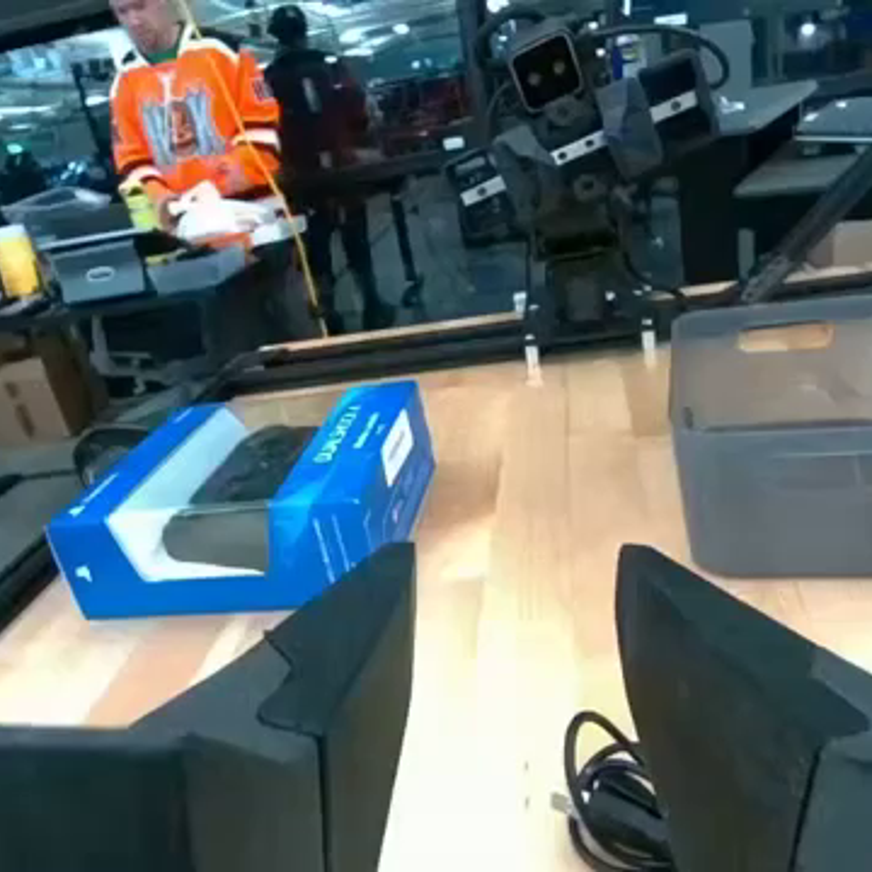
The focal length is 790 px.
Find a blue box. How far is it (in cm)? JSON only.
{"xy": [165, 553], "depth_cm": 43.7}
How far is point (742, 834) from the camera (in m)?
0.070
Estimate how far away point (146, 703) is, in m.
0.383
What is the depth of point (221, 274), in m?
2.042
